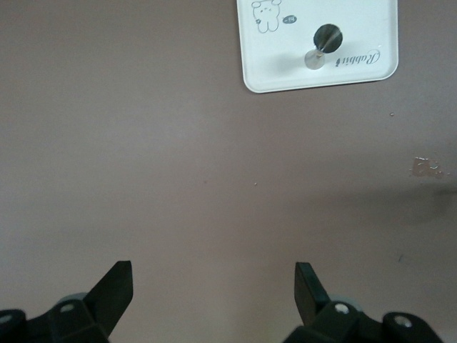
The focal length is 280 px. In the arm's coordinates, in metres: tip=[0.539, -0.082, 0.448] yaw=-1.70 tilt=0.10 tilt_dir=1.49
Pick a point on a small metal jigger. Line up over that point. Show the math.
Small metal jigger: at (329, 36)
Spot straight below the gripper: (247, 183)
Offset right in the picture: about 0.143 m
Offset up in the picture: about 0.259 m
Picture right, in the arm's axes = (cos(yaw), sin(yaw)) = (cos(-1.70), sin(-1.70)) = (-0.129, -0.992)
Picture up, in the arm's axes = (-sin(yaw), cos(yaw)) = (0.992, -0.129)
Move = offset right * picture right + offset up * picture up = 0.143 * (-0.129, -0.992) + 0.259 * (0.992, -0.129) = (0.238, -0.175) m
Goal = tip + move = (0.539, -0.082) + (0.238, -0.175) = (0.777, -0.257) m
Distance to move = sqrt(0.238^2 + (-0.175)^2) = 0.295 m
Lined up to begin with (within 0.02 m)? 0.295 >= 0.02, so no
